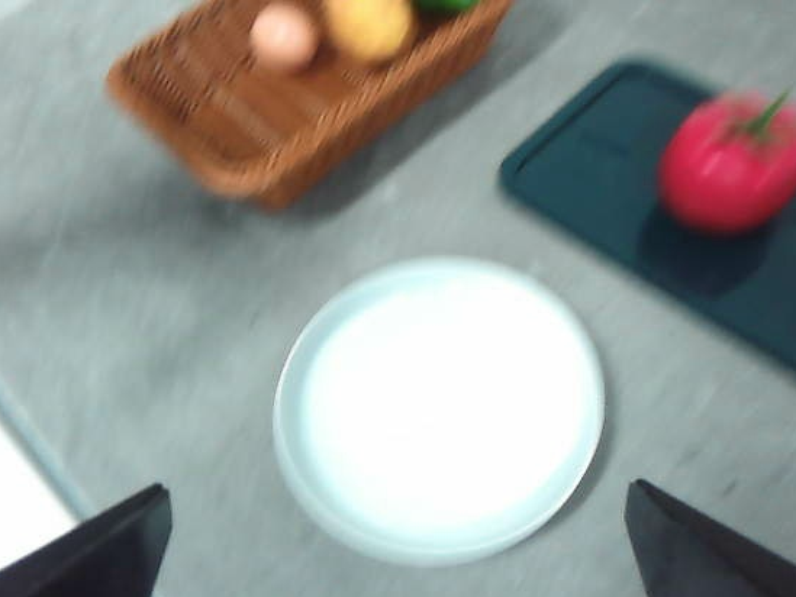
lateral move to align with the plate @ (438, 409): Right 2cm.
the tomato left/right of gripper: Right.
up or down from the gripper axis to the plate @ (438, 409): Down.
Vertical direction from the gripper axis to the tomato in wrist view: Up.
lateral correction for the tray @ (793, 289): Right.
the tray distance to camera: 38cm.
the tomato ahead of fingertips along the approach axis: 27cm.
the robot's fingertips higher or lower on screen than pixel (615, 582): Higher.
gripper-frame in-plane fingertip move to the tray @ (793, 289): Right 23cm, then down 4cm.
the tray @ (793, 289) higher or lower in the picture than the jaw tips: Higher.
